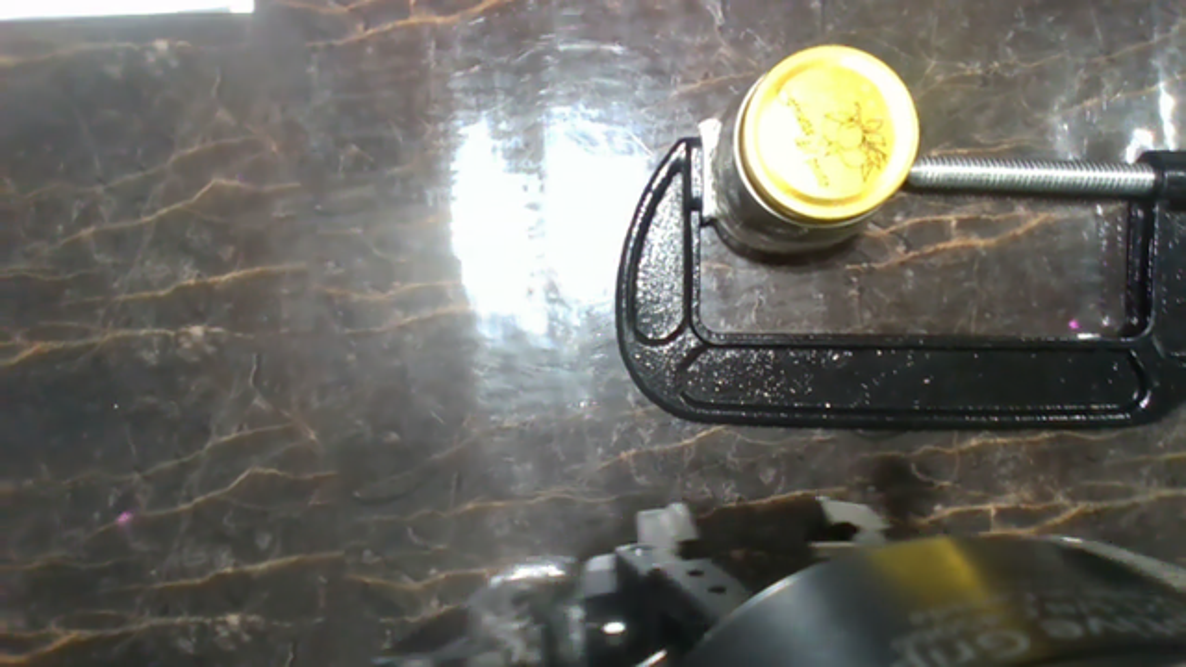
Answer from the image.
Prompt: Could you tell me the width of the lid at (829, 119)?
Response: 7.1 centimetres

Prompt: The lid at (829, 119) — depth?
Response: 33.8 centimetres

